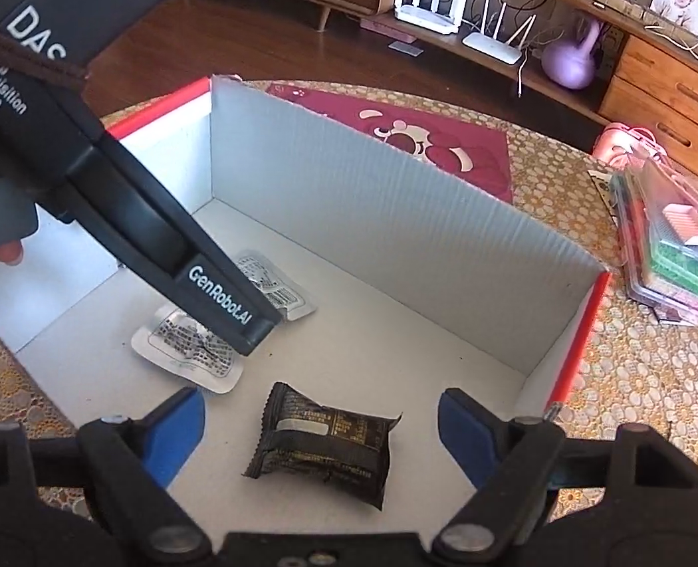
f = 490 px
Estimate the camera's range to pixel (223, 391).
approximately 10.4in
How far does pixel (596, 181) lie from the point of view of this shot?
approximately 19.3in
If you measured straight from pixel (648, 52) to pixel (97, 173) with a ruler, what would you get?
approximately 60.6in
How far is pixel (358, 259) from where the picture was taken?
approximately 13.1in
